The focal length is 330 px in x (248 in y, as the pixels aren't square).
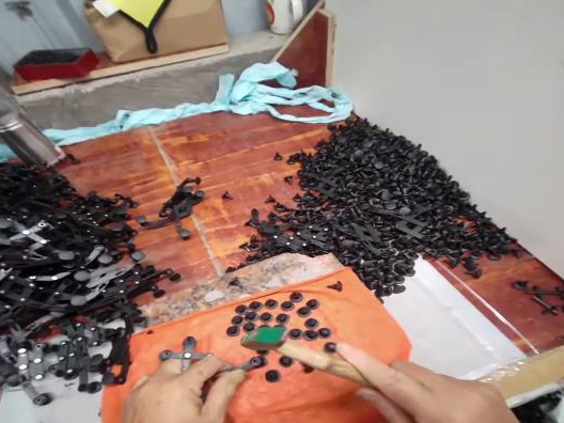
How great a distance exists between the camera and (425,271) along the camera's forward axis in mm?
425

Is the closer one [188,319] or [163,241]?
[188,319]

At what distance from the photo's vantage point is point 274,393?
11.93 inches

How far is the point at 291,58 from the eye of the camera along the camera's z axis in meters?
0.732

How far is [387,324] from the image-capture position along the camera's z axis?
34.9 cm

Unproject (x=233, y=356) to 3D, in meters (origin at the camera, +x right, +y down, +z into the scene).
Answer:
(-0.054, 0.208, 0.334)

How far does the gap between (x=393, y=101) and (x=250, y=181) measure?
0.951 ft

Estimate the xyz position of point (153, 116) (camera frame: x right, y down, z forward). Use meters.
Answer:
(-0.264, -0.251, 0.729)

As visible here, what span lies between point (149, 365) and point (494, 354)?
37.6cm

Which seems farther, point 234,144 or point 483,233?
point 234,144

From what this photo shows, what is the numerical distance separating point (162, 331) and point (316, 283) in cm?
19.8

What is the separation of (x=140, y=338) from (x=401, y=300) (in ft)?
1.049

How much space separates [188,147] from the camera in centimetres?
66.5

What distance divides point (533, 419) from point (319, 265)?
87.8cm

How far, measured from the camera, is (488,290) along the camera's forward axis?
1.320ft

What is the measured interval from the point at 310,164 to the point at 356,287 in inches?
11.96

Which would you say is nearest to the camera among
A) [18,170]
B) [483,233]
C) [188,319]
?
[188,319]

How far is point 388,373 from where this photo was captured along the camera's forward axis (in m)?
0.219

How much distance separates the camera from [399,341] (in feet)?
1.097

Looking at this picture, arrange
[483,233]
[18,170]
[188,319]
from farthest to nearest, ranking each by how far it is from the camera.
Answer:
[18,170] → [483,233] → [188,319]

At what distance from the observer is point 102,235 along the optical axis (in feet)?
1.513

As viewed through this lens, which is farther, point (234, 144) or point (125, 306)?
point (234, 144)

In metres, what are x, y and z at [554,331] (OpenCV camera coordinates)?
(0.306, 0.180, 0.358)
